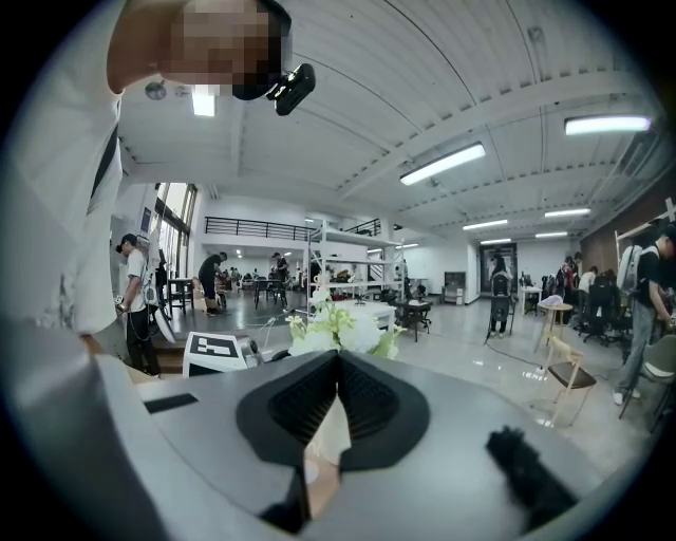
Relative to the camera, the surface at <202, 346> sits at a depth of 14.7 cm.
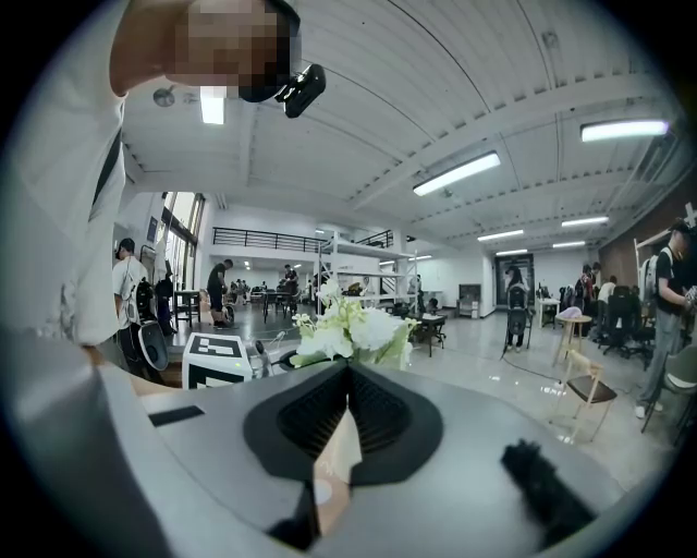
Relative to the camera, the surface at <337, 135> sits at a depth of 154.6 cm.
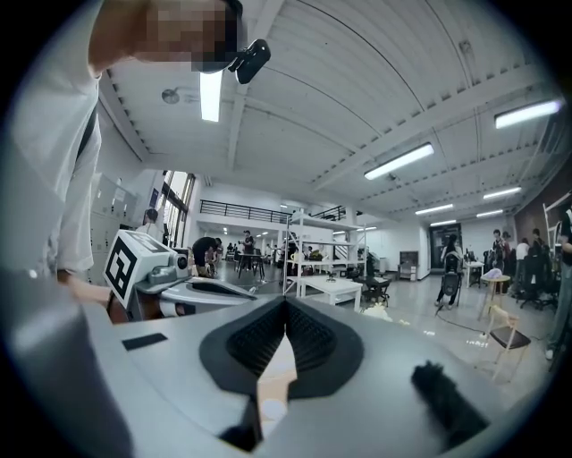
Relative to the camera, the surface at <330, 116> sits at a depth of 142.0 cm.
